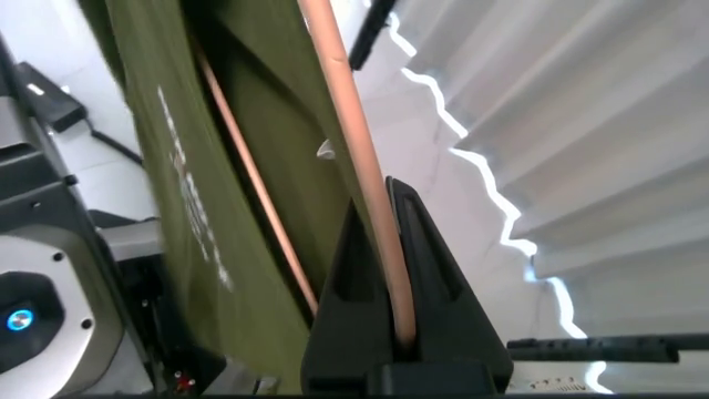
* **distance from camera to pixel (32,188) (inches):** 12.0
* **pixel (682,68) camera distance (inches):** 33.7
* **pixel (548,71) z distance from camera (inches):** 44.1
* **pixel (694,302) distance to camera (inches):** 38.6
* **pixel (667,183) depth estimate (inches):** 37.2
* **pixel (517,142) z distance from camera (inches):** 51.8
